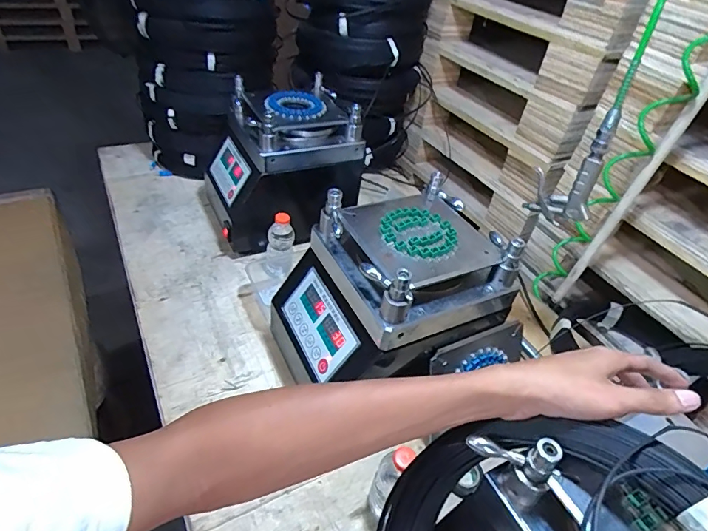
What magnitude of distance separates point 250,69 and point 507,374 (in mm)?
950

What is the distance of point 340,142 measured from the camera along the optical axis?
33.83 inches

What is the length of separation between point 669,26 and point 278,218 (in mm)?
730

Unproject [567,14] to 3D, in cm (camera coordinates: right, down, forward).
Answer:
(42.4, -49.7, 86.7)

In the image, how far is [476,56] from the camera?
1.14 metres

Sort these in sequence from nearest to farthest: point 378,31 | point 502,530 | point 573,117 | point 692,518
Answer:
point 692,518 < point 502,530 < point 573,117 < point 378,31

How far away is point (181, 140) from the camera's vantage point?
1.07 m

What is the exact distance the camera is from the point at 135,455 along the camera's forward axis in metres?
0.30

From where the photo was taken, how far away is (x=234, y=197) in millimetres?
855

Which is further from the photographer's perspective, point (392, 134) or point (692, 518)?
point (392, 134)

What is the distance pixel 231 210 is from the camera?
0.87 meters

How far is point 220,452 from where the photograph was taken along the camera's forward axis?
0.31 metres

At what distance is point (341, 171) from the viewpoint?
3.112 feet

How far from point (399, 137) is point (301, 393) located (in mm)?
1028

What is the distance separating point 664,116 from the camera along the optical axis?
74.6 cm

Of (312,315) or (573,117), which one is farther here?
(573,117)

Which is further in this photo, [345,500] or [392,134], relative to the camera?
[392,134]

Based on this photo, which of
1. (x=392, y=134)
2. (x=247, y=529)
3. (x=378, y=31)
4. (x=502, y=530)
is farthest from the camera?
(x=392, y=134)

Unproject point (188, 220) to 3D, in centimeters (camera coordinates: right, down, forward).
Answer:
(-37.4, -10.1, 99.2)

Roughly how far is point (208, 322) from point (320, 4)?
0.81 metres

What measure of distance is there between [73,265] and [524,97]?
1168 millimetres

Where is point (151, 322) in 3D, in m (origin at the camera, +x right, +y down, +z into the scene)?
(-0.355, 0.099, 0.769)

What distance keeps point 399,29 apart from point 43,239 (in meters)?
0.99
